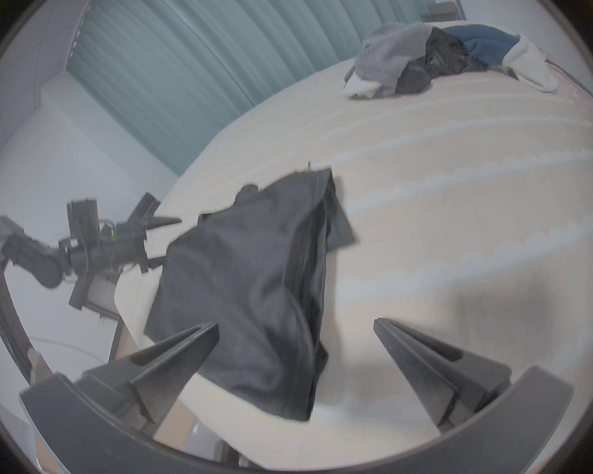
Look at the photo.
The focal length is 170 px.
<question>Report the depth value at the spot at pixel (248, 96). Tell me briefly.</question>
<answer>It's 120.6 centimeters away.</answer>
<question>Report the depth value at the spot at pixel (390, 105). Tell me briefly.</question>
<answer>It's 21.3 centimeters away.</answer>
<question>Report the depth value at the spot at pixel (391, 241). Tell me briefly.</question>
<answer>It's 11.8 centimeters away.</answer>
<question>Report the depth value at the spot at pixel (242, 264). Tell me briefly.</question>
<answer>It's 14.4 centimeters away.</answer>
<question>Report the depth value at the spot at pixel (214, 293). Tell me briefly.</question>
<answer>It's 14.9 centimeters away.</answer>
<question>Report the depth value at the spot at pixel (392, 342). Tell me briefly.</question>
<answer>It's 6.8 centimeters away.</answer>
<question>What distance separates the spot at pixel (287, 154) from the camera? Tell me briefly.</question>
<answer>Around 27.7 centimeters.</answer>
